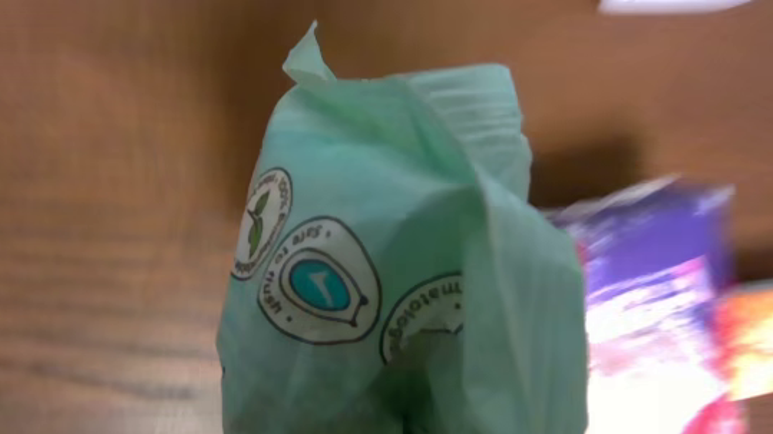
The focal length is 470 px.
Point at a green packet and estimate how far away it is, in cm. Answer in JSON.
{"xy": [402, 338], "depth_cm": 7.1}
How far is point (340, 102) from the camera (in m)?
0.086
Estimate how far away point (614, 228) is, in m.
0.170
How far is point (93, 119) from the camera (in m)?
0.186
